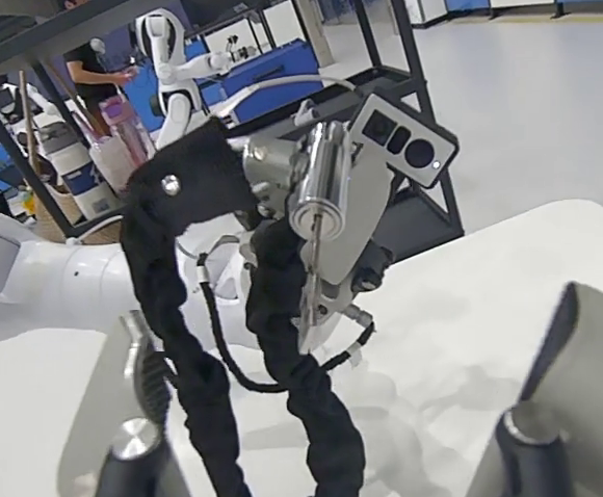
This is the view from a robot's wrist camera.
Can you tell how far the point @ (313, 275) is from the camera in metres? about 0.208 metres
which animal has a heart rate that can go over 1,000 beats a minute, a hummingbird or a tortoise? a hummingbird, since its heart can beat more than 1,000 times a minute.
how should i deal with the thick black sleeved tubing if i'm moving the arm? leave it some slack and move slowly so it doesn't snag, twist or get pulled tight.
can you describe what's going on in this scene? a white robot arm with a camera and thick black sleeved tubing is in front of the gripper, over a white surface. behind it there's a dark metal shelf, another white robot arm, something blue and a person partly in view. it looks like a robotics lab or workshop.
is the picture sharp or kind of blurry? it's a bit soft and grainy, especially in the background, but the main shapes are still clear.
